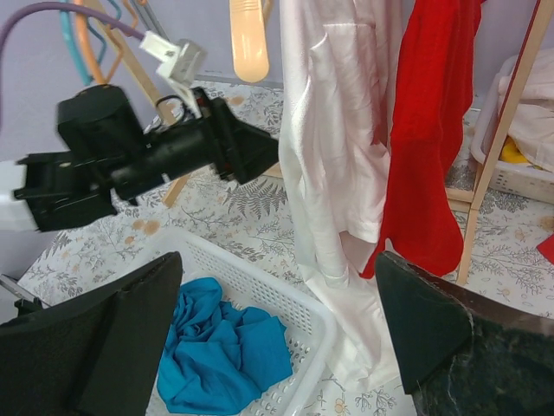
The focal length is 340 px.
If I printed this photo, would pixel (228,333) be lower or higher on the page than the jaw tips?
Lower.
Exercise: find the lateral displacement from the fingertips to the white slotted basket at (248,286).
4.9 cm to the left.
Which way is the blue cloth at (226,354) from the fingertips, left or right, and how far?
7.3 cm to the left.
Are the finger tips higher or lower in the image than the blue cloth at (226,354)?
Higher.
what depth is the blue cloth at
45.9 cm.
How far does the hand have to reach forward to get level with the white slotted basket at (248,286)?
17.1 cm.
